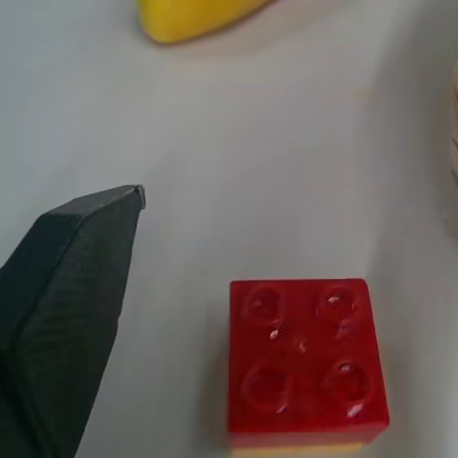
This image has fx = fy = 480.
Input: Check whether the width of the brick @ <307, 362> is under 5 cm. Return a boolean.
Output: True
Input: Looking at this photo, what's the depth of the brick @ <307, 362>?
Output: Around 102 mm
